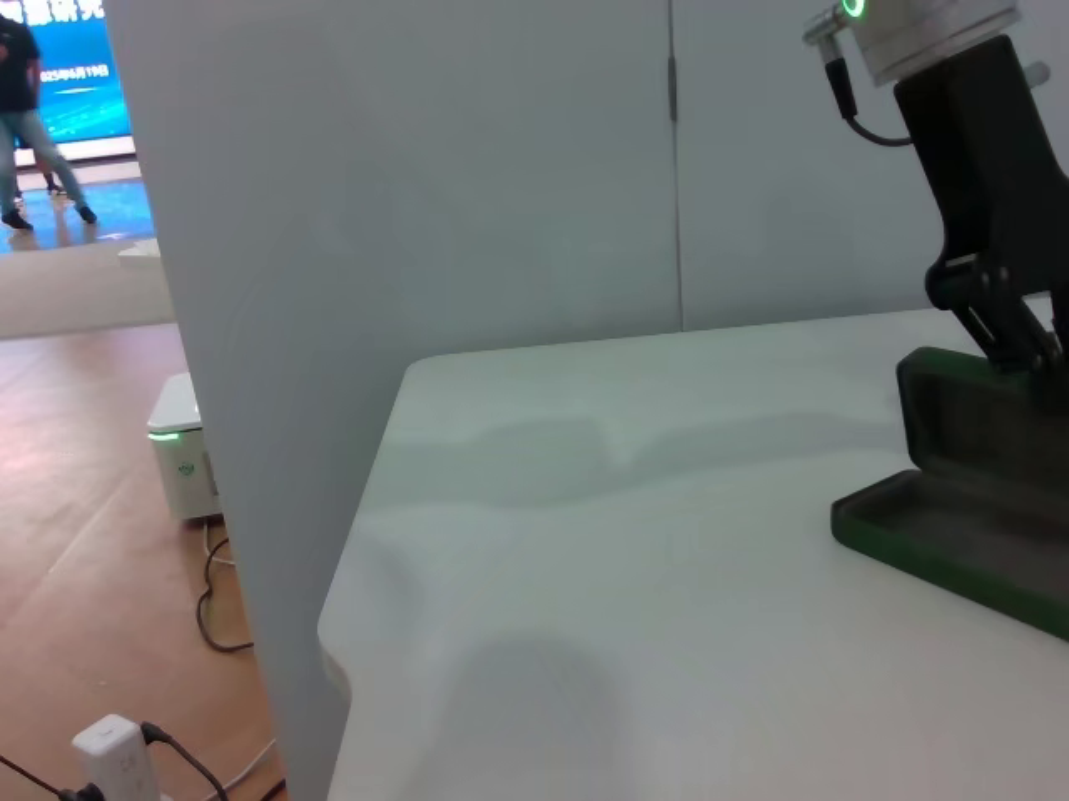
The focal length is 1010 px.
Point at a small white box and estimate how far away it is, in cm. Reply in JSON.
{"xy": [176, 433], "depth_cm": 210.4}
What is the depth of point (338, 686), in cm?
40.6
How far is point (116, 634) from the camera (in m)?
1.835
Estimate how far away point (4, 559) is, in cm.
210.6
